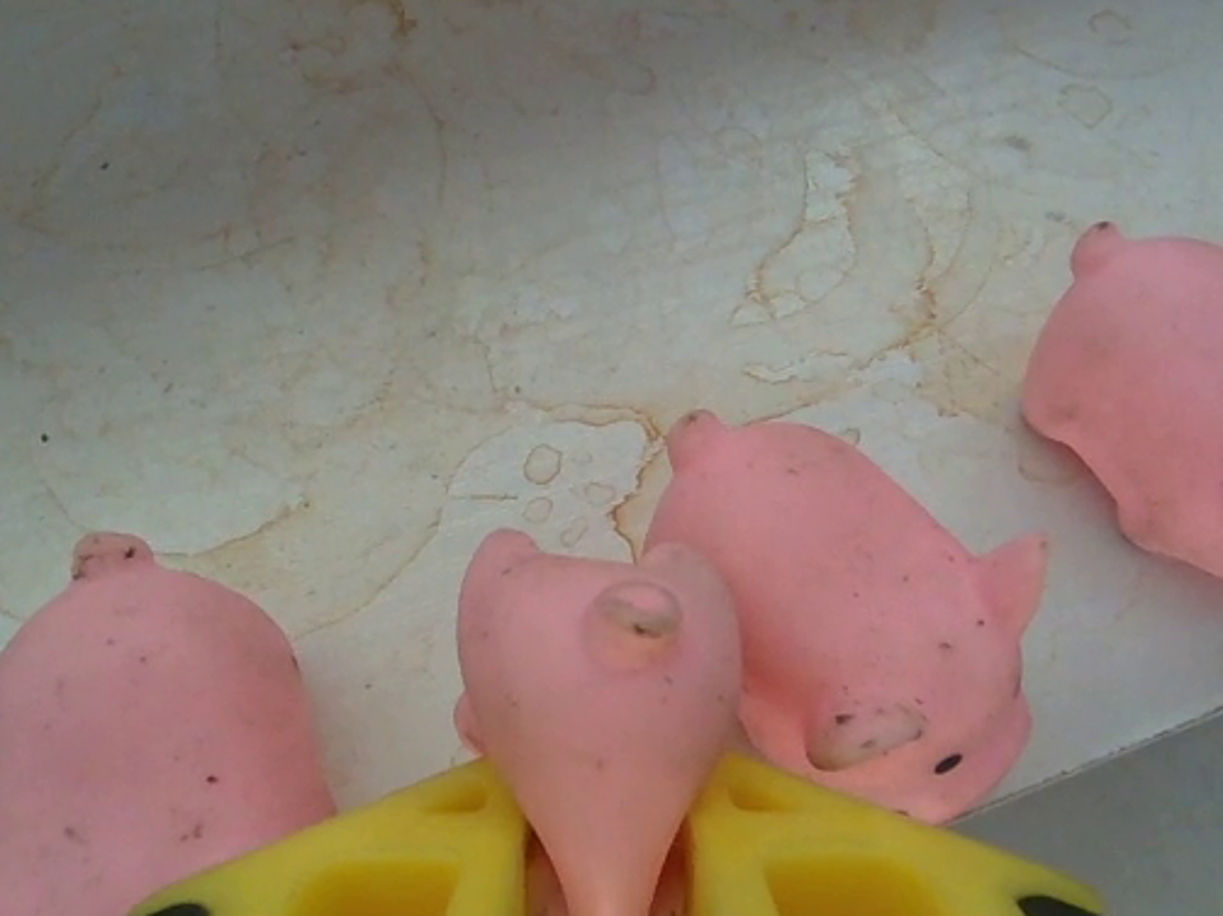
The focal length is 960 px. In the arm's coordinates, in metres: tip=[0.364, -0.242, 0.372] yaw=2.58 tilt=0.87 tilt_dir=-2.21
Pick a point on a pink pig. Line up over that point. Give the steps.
Pink pig: pixel (595, 693)
Where the gripper would land: (608, 801)
Offset right in the image ≈ -0.003 m
Offset up in the image ≈ 0.007 m
Image right, in the arm's axes = (cos(yaw), sin(yaw)) = (cos(2.58), sin(2.58)) = (-0.846, 0.533)
Image up, in the arm's axes = (-sin(yaw), cos(yaw)) = (-0.533, -0.846)
Move = offset right * image right + offset up * image up = -0.003 * (-0.846, 0.533) + 0.007 * (-0.533, -0.846) = (-0.001, -0.008) m
Goal = tip + move = (0.364, -0.242) + (-0.001, -0.008) = (0.363, -0.250) m
Length of the move = sqrt((-0.001)^2 + (-0.008)^2) = 0.008 m
Lined up already (within 0.02 m)? 0.008 < 0.02, so yes
